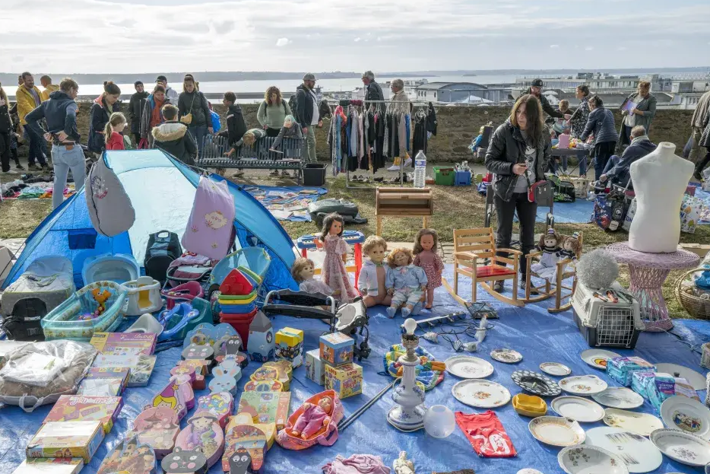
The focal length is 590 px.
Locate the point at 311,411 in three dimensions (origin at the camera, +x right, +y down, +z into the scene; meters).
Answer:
(-0.28, 1.12, 3.75)

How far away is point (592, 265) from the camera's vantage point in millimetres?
4931

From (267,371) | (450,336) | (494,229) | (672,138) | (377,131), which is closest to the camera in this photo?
(267,371)

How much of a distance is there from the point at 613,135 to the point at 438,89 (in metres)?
10.4

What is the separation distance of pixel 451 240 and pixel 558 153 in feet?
10.8

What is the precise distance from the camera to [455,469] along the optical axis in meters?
3.41

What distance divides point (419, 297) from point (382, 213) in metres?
1.85

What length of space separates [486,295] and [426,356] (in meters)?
1.67

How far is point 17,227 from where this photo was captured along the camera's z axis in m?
8.17

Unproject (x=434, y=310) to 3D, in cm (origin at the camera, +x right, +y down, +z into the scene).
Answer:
(77, 71, 566)

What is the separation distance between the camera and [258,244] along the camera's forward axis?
18.7ft

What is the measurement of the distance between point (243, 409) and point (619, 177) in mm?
6726

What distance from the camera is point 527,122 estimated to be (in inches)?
224

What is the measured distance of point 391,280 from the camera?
219 inches

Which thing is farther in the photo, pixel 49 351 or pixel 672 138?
pixel 672 138

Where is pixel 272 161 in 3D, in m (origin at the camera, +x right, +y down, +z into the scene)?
(-1.57, -1.43, 11.15)

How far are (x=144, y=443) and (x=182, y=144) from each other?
5.38 m

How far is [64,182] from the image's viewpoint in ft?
26.2

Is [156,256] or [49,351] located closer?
[49,351]

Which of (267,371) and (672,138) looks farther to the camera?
(672,138)

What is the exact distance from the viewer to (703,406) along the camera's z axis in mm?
3828

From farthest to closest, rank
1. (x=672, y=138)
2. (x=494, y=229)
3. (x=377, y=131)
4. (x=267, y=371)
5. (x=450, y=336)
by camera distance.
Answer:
(x=672, y=138)
(x=377, y=131)
(x=494, y=229)
(x=450, y=336)
(x=267, y=371)

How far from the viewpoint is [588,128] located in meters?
10.2
